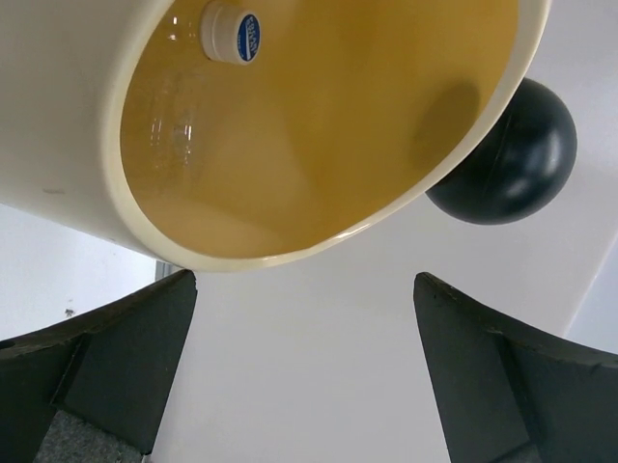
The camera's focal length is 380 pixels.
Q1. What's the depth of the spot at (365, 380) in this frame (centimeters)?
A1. 56.9 cm

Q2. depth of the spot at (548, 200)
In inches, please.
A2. 7.0 in

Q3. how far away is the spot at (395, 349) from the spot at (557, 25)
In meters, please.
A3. 0.433 m

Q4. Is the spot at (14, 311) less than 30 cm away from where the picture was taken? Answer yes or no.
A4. no

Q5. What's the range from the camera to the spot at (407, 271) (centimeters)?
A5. 50.3 cm

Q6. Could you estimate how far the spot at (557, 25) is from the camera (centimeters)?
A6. 38.5 cm

